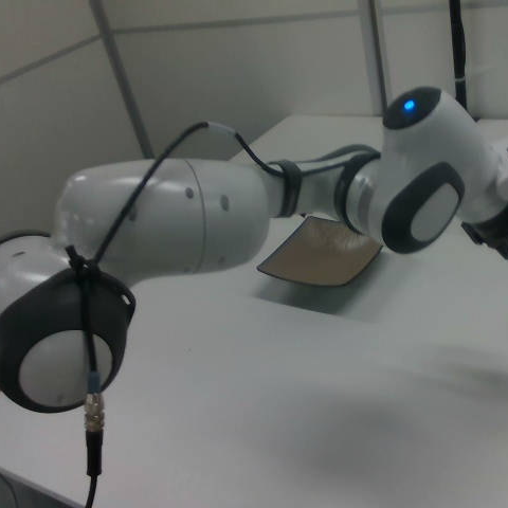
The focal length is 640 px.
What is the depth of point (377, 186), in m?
0.71
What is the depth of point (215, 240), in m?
0.57
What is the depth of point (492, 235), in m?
0.82
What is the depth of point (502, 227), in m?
0.81
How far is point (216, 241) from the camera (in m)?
0.57
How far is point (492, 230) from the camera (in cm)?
81.2
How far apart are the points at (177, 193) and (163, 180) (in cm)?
1.6
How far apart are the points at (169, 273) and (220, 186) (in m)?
0.09
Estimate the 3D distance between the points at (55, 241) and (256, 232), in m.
0.17
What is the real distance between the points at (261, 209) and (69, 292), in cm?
18.7
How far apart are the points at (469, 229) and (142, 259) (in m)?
0.50
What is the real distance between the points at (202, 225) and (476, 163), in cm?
33.0
